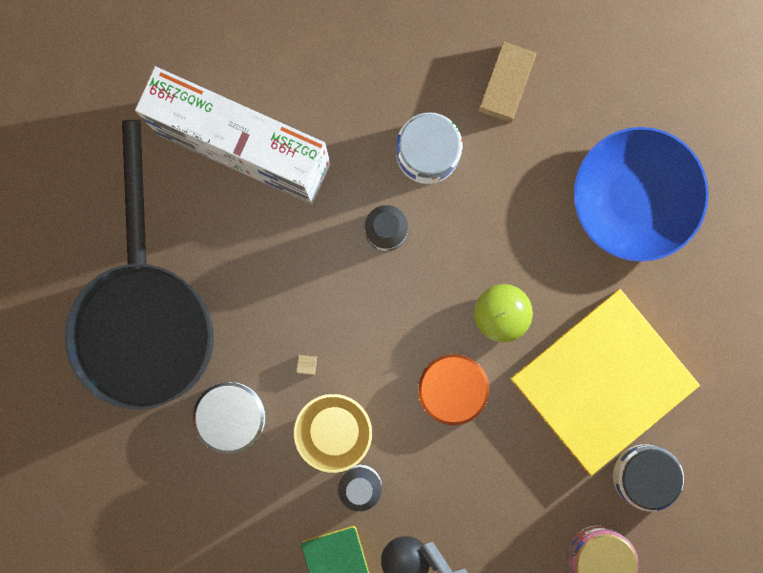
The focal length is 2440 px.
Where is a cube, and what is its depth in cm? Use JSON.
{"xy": [306, 365], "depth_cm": 291.3}
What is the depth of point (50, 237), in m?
2.94
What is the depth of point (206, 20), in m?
2.95
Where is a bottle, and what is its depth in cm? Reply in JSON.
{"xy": [385, 228], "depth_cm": 282.2}
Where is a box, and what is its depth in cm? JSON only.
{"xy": [507, 81], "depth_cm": 290.1}
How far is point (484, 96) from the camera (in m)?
2.90
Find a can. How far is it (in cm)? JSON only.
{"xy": [228, 417], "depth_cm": 289.8}
